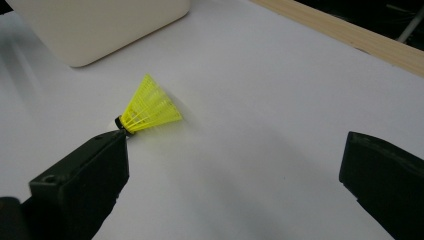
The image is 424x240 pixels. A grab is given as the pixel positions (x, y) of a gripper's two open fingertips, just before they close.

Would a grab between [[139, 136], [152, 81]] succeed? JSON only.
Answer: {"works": true}

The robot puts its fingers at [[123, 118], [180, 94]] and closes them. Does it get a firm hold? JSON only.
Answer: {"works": false, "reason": "slips"}

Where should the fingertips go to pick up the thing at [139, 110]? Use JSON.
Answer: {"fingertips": [[130, 97], [178, 123]]}

